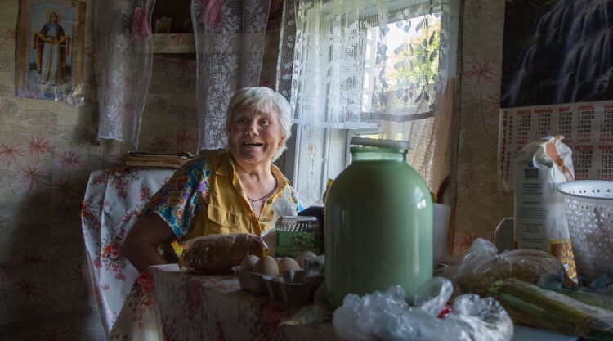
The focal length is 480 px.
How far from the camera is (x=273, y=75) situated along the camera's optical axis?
263 centimetres

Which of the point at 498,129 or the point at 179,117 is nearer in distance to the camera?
the point at 498,129

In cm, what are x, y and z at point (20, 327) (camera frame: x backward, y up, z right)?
(-259, -85, -156)

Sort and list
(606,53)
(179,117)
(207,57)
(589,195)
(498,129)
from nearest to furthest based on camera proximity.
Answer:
1. (589,195)
2. (606,53)
3. (498,129)
4. (207,57)
5. (179,117)

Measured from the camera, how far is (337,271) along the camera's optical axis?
554 mm

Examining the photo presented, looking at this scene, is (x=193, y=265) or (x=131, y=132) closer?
(x=193, y=265)

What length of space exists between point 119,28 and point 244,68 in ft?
2.63

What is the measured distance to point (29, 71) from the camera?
2.62 m

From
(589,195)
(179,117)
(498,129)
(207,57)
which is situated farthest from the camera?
(179,117)

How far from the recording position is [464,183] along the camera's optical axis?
1618mm

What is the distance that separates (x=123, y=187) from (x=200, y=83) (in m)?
0.67

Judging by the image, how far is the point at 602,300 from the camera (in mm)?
581

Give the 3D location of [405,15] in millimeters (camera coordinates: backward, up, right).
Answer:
(-1708, 558, 357)

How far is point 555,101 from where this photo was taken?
1.36 m

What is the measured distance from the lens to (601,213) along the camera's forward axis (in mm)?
695

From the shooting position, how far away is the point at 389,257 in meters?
0.53

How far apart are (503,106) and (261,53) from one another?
129cm

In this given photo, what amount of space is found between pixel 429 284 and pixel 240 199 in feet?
3.87

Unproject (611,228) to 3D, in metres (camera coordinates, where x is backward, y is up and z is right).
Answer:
(-0.69, -0.08, 0.44)

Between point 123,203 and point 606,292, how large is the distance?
2.16m

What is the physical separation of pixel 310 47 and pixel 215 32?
0.67m

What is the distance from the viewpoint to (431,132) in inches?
67.7

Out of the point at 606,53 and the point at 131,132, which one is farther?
the point at 131,132
